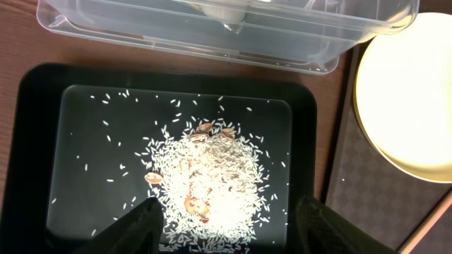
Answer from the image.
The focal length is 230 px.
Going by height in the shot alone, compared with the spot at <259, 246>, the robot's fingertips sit higher.
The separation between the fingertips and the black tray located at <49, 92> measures 0.230 metres.
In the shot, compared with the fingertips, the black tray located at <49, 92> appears higher.
